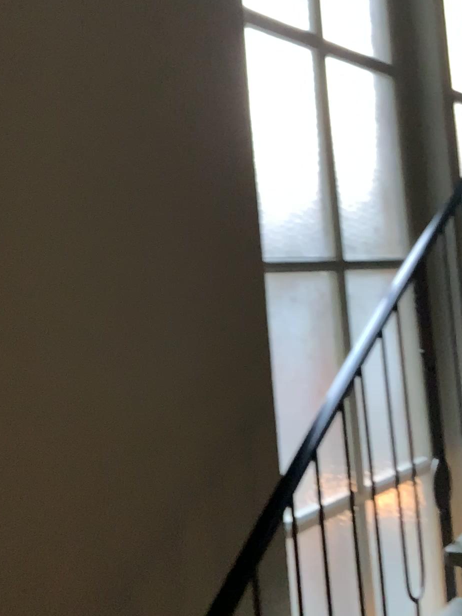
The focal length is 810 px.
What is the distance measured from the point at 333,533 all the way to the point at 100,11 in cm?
183

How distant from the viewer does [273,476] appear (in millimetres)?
2295

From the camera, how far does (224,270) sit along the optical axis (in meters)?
2.20

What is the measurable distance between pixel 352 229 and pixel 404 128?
0.64 m

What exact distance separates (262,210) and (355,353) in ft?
2.45

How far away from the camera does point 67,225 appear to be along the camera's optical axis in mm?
1752

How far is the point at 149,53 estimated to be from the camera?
1.99 meters

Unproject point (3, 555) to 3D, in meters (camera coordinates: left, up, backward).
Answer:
(0.44, -0.47, -1.59)

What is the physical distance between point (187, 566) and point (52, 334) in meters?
0.69

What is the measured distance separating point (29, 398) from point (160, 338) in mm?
415

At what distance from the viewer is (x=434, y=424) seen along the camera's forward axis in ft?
11.6

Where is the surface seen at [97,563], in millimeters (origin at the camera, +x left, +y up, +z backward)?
(287, -542, -1779)

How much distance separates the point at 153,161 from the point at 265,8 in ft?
4.23

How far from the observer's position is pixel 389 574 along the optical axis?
3.29 m

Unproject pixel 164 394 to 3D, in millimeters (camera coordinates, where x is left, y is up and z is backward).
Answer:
(161, -207, -1980)

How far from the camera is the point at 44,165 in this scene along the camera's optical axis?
1.71 meters

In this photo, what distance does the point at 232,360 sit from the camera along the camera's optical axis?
7.22 ft

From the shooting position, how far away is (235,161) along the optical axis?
7.40ft
